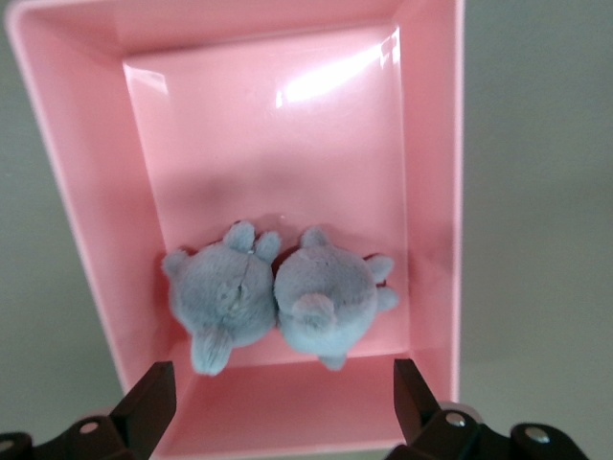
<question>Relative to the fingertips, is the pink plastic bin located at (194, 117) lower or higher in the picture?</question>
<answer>Higher.</answer>
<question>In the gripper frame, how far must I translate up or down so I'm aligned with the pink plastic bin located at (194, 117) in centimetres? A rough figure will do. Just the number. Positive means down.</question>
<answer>-13</answer>
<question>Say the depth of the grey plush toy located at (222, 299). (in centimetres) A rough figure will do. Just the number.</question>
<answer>28</answer>
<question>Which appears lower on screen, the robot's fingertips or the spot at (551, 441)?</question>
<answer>The spot at (551, 441).</answer>
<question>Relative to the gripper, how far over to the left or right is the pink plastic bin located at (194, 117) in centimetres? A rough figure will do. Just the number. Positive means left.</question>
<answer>+8</answer>
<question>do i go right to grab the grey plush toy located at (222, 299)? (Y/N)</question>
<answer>N.</answer>
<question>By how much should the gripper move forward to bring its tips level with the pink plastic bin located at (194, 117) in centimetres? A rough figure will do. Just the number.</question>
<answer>15</answer>
